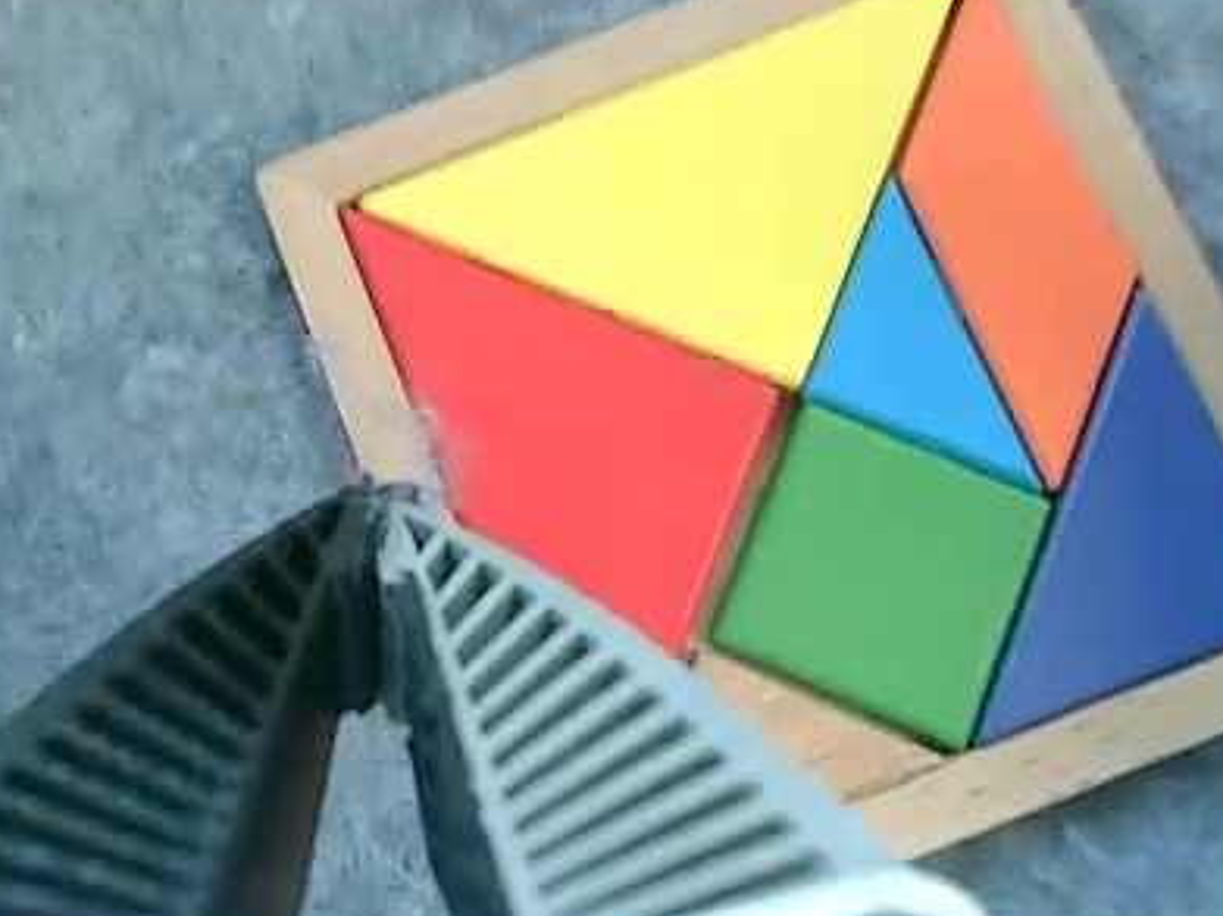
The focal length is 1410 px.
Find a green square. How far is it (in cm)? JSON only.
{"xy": [883, 561], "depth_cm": 19.0}
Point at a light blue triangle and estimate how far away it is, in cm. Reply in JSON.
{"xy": [896, 370], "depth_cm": 19.6}
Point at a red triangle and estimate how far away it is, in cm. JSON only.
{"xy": [598, 448], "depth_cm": 19.6}
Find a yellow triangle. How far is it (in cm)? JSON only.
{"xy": [695, 201], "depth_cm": 20.2}
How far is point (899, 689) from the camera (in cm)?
18.6
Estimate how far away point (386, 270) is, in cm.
20.3
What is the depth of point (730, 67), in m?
0.207
